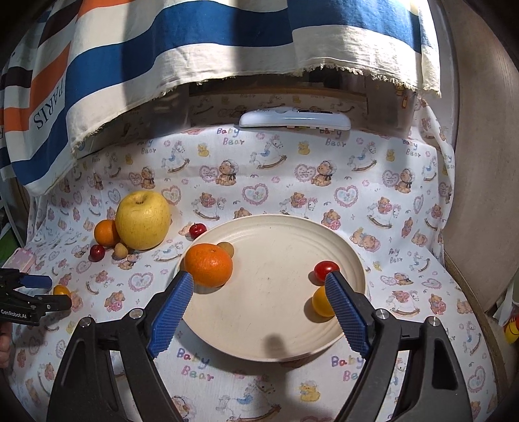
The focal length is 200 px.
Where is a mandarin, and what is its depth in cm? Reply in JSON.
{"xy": [208, 265], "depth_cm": 17.8}
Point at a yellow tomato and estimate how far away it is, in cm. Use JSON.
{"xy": [321, 301], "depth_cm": 15.6}
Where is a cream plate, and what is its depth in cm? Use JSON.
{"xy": [275, 324], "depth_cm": 16.0}
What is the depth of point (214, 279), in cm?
18.0
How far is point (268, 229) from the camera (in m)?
0.267
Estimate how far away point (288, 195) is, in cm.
27.5
